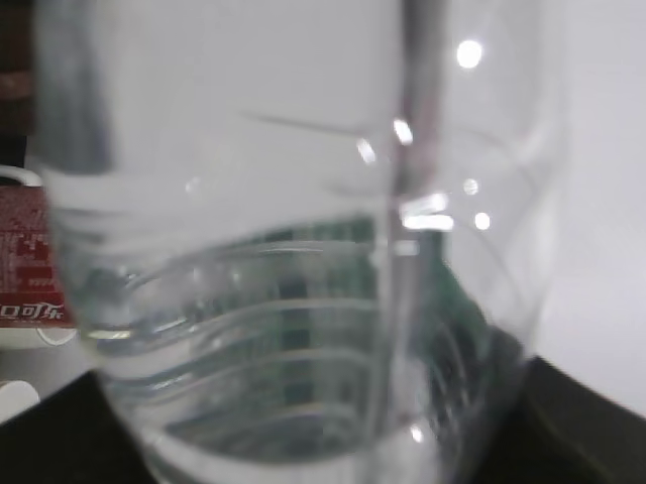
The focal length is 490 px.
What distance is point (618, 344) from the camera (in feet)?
1.144

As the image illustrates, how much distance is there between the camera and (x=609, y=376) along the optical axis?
0.352 meters

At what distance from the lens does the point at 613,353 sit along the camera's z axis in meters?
0.350
